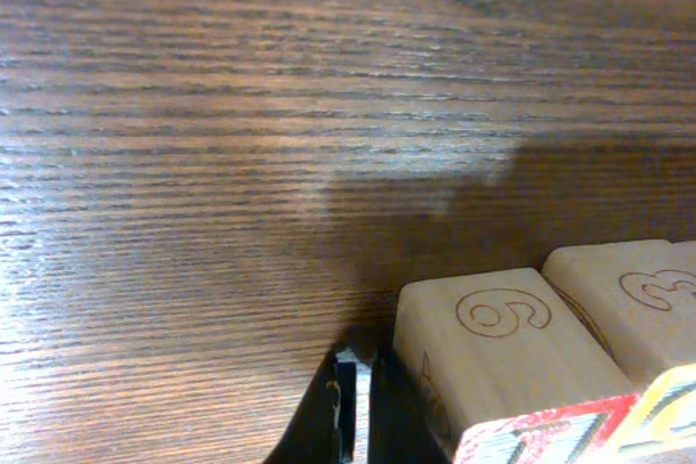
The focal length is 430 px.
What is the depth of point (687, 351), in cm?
6.7
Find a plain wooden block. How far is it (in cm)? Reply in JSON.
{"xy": [526, 388], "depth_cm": 6.5}
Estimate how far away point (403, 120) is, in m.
0.065
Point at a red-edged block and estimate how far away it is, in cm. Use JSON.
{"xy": [559, 435], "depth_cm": 6.8}
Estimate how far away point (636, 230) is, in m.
0.090
